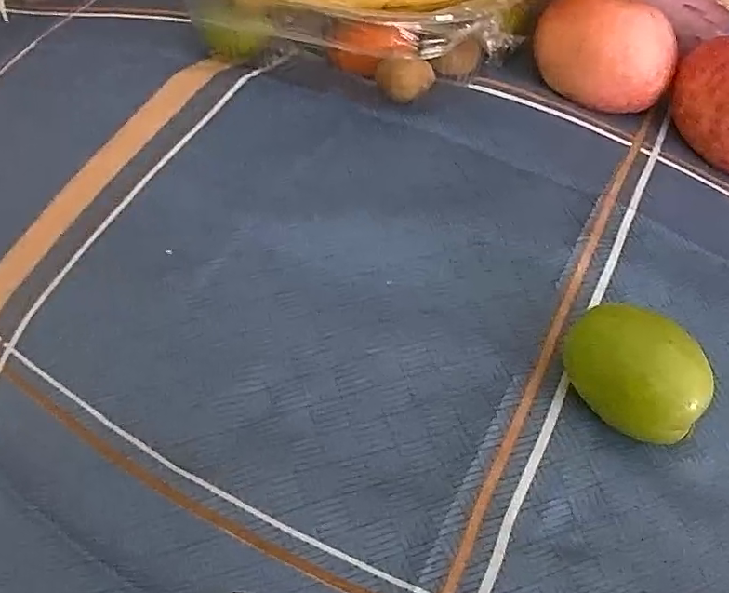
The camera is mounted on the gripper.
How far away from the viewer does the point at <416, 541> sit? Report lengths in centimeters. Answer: 15.1 centimeters
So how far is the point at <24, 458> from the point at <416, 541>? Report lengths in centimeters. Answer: 14.0 centimeters
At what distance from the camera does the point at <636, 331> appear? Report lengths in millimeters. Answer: 154 millimeters
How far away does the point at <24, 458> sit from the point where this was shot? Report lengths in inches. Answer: 6.8 inches
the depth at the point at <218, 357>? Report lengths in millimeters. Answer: 188 millimeters
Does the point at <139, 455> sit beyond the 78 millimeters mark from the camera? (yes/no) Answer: Yes
